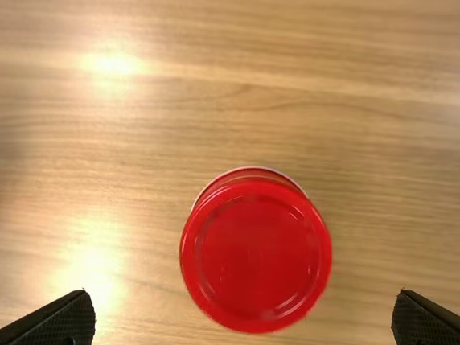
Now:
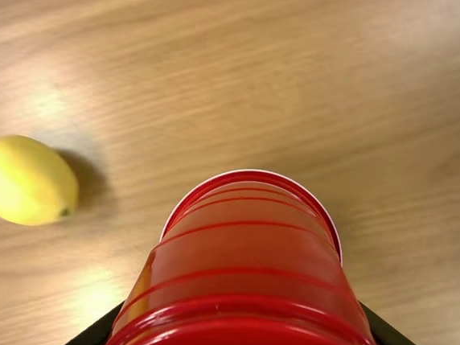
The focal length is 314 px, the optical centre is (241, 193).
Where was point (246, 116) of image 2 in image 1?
[454, 240]
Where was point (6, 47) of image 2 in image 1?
[263, 91]
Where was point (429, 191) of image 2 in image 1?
out of view
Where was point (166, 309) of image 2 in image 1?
moved
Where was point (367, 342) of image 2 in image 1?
on the gripper
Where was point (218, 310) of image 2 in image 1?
moved
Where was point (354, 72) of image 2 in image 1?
out of view
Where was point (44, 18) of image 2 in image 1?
[308, 79]
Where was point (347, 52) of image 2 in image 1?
out of view
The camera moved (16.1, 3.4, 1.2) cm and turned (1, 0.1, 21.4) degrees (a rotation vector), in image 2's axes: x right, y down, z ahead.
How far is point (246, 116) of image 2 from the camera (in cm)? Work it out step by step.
Same point in image 1: (454, 240)
Lens distortion: small
Without the rotation = (454, 240) rotated by (-1, -0.1, -21.4) degrees = (457, 165)
Disparity in x = 457 − 246 = 211 px
Pixels from centre = 457 − 241 = 216 px
Depth = (focal length × move right − pixels from centre × move ahead) / disparity = (314 × 16.1 − 216 × 1.2) / 211 = (5055.4 − 259.2) / 211 = 4796.2 / 211 = 22.7 cm
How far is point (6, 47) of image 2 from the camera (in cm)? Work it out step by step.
Same point in image 1: (263, 91)
Lens distortion: small
Without the rotation = (263, 91) rotated by (-1, -0.1, -21.4) degrees = (225, 96)
Disparity in x = 225 − 6 = 219 px
Pixels from centre = 225 − 241 = -16 px
Depth = (focal length × move right − pixels from centre × move ahead) / disparity = (314 × 16.1 − (-16) × 1.2) / 219 = (5055.4 − (-19.2)) / 219 = 5074.6 / 219 = 23.2 cm
